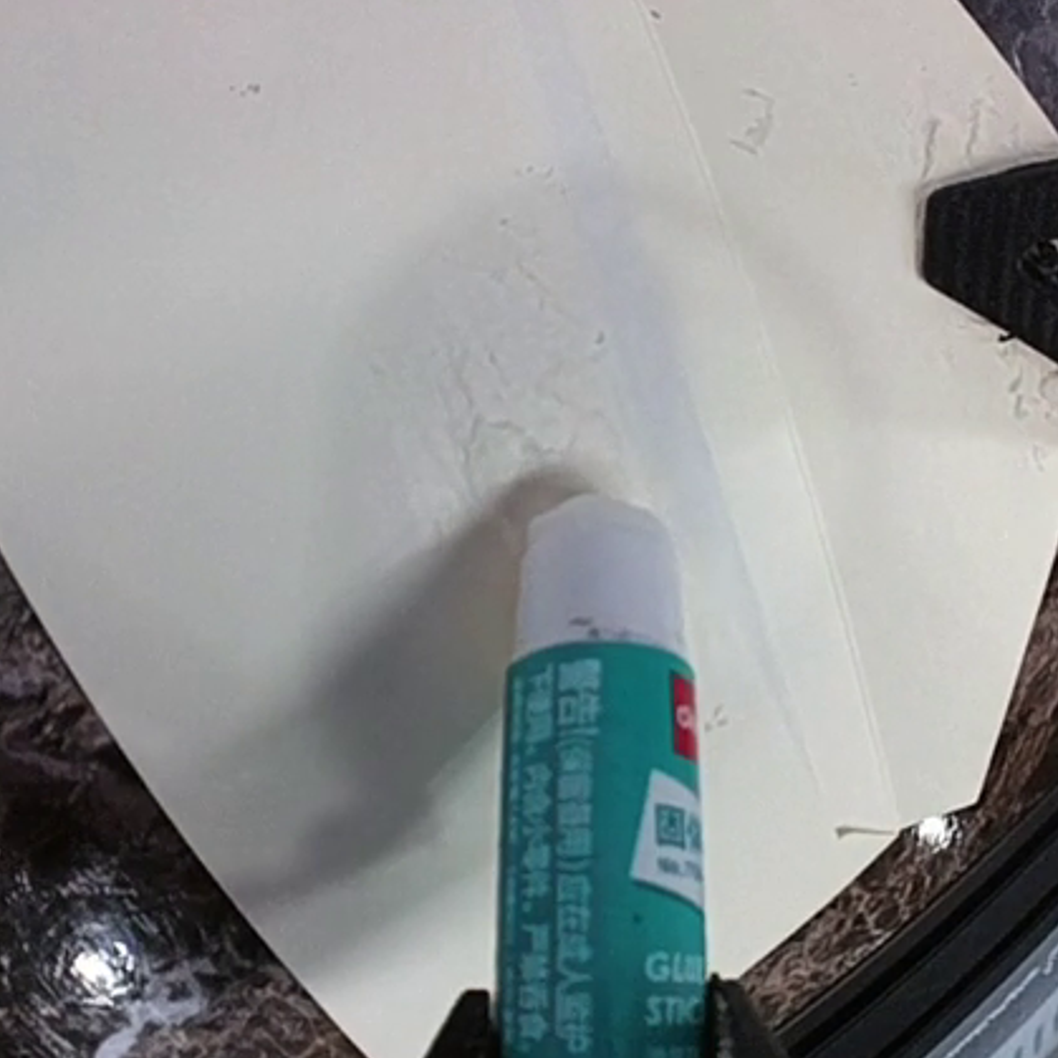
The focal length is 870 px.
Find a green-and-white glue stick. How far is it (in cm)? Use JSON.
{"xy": [599, 874], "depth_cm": 8.1}
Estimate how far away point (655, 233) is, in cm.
11.8
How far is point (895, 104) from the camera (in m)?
0.11
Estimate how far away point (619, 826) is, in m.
0.08
